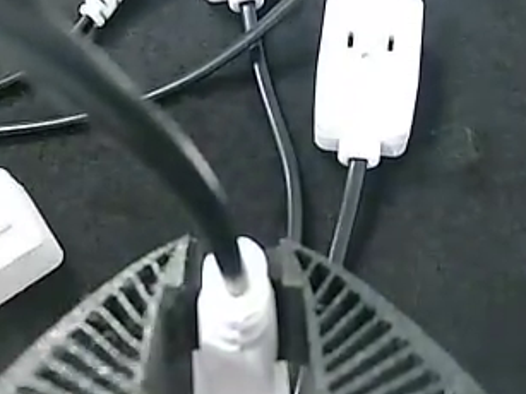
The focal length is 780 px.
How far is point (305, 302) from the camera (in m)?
0.11
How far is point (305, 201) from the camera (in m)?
0.23
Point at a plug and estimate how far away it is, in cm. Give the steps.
Location: (233, 357)
Edges: (198, 340), (276, 334)
Span in pixels = √((276 − 198)² + (340 − 334)²) = 78 px
Actual span ≈ 1.2 cm
Distance = focal length × actual span ÷ span in pixels = 780 × 1.2 ÷ 78 = 12.0 cm
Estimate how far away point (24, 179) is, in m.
0.24
